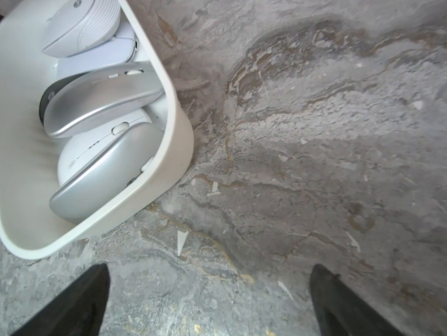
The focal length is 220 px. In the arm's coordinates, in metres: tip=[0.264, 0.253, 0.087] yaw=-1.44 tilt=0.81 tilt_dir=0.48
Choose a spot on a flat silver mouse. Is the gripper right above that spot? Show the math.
Flat silver mouse: at (99, 102)
Spot straight below the gripper: (244, 252)
Error right in the image ≈ -0.094 m
Error up in the image ≈ 0.102 m
Image right, in the arm's axes = (cos(yaw), sin(yaw)) = (cos(-1.44), sin(-1.44)) = (0.130, -0.991)
Image up, in the arm's axes = (-sin(yaw), cos(yaw)) = (0.991, 0.130)
Move = error right × image right + error up × image up = -0.094 × (0.130, -0.991) + 0.102 × (0.991, 0.130) = (0.089, 0.106) m
Target = tip + move = (0.264, 0.253) + (0.089, 0.106) = (0.353, 0.359) m
Length of the move = √(0.089² + 0.106²) = 0.138 m
Lined up (within 0.02 m)? 0.138 ≥ 0.02, so no
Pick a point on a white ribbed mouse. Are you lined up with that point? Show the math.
White ribbed mouse: at (83, 23)
Spot straight below the gripper: (244, 252)
Error right in the image ≈ -0.126 m
Error up in the image ≈ 0.181 m
Image right, in the arm's axes = (cos(yaw), sin(yaw)) = (cos(-1.44), sin(-1.44)) = (0.130, -0.991)
Image up, in the arm's axes = (-sin(yaw), cos(yaw)) = (0.991, 0.130)
Move = error right × image right + error up × image up = -0.126 × (0.130, -0.991) + 0.181 × (0.991, 0.130) = (0.163, 0.148) m
Target = tip + move = (0.264, 0.253) + (0.163, 0.148) = (0.427, 0.401) m
Length of the move = √(0.163² + 0.148²) = 0.220 m
Lined up (within 0.02 m)? 0.220 ≥ 0.02, so no
